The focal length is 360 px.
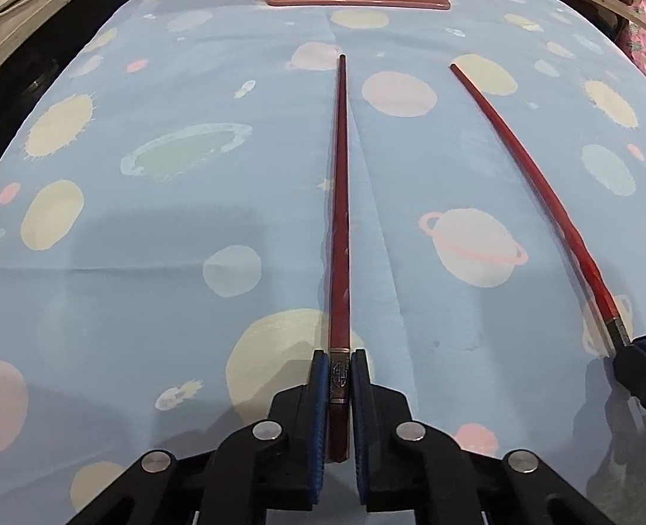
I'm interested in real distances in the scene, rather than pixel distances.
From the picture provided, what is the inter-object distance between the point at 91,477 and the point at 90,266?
0.095 meters

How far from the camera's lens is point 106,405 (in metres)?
0.118

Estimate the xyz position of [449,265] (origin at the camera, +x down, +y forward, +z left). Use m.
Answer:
(0.001, 0.149, -0.054)

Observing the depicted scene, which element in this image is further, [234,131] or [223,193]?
[234,131]

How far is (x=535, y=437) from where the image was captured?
112 mm

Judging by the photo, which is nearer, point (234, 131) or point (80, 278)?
point (80, 278)

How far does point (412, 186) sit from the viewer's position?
0.555ft

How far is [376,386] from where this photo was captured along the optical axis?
3.81 inches

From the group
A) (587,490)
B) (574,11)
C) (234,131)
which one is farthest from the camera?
(574,11)

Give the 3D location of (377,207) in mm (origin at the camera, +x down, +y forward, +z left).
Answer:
(-25, 163, -25)

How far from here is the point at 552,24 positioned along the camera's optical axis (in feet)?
1.020

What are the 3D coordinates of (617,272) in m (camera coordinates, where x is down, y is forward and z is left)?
(0.005, 0.148, -0.158)

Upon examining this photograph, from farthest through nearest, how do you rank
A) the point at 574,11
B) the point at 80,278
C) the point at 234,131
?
1. the point at 574,11
2. the point at 234,131
3. the point at 80,278

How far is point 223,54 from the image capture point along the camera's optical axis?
23.0 cm

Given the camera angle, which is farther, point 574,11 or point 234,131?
point 574,11

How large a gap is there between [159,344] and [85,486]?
7.0cm

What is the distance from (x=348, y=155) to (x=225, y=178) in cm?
6.2

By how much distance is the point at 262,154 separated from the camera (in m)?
0.178

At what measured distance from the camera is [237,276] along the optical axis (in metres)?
0.146

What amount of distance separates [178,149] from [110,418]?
139 mm

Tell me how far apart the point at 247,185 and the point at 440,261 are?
95 millimetres

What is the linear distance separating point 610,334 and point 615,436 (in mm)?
48

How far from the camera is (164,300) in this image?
14.0 cm
